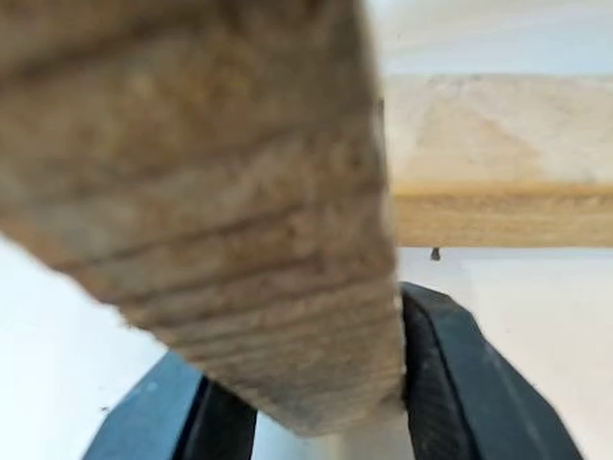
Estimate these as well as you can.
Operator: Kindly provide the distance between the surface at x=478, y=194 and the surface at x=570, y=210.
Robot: Roughly 2.3 centimeters.
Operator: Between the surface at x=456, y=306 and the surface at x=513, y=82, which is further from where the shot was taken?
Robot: The surface at x=513, y=82, I'd say.
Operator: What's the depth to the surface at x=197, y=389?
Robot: Its depth is about 6.2 centimeters.
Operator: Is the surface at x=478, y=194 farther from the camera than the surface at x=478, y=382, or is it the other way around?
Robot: The surface at x=478, y=194 is farther.
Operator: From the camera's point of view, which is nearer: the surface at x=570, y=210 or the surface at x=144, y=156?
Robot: Pretty sure it's the surface at x=144, y=156.
